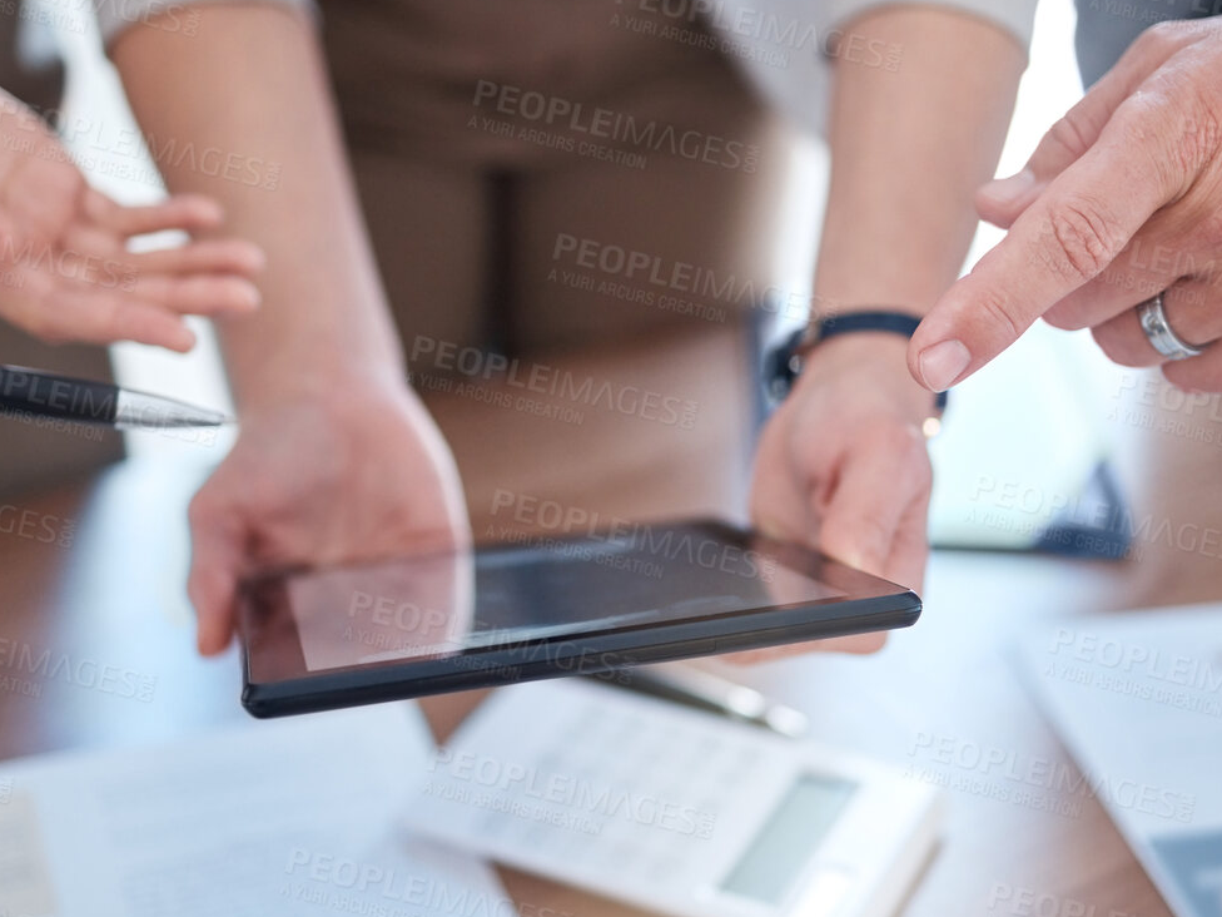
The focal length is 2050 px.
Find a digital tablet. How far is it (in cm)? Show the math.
Position in the image: (541, 611)
Edge pixels: (247, 644), (919, 599)
Span in the image = sqrt((919 - 247)^2 + (644 - 599)^2) = 674 px
Real span: about 20.6 cm
Distance from the camera = focal length * real span / span in the image = 2050 * 20.6 / 674 = 62.7 cm
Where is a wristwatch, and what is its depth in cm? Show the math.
Position in the image: (825, 331)
Edge pixels: (765, 363), (922, 322)
Span in the image = sqrt((922 - 765)^2 + (363 - 322)^2) = 162 px
Real span: about 6.3 cm
Distance from the camera = focal length * real span / span in the image = 2050 * 6.3 / 162 = 79.7 cm
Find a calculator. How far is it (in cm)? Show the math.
Position in the image: (686, 816)
Edge pixels: (435, 754), (917, 872)
Span in the image = sqrt((917 - 435)^2 + (872 - 754)^2) = 496 px
Real span: about 17.4 cm
Distance from the camera = focal length * real span / span in the image = 2050 * 17.4 / 496 = 71.9 cm
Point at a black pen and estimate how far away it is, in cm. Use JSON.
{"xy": [19, 392], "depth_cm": 56.2}
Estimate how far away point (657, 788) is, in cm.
73.4
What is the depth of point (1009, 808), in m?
0.740
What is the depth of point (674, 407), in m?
0.985
